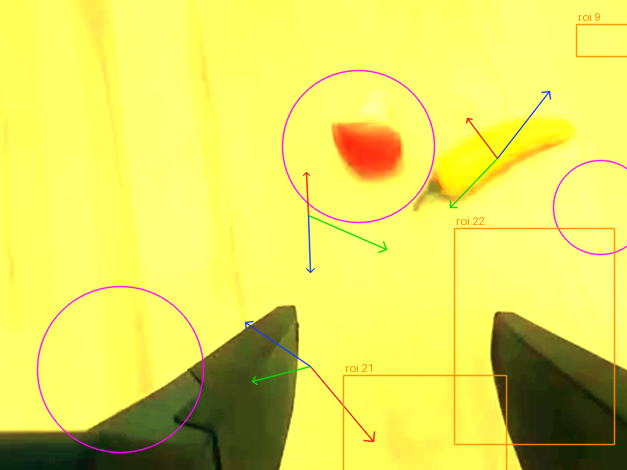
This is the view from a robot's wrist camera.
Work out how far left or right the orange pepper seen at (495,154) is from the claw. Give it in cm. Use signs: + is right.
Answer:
4.0
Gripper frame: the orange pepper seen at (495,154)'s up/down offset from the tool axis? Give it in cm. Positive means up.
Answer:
2.2
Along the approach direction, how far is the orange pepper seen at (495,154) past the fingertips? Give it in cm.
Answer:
8.2
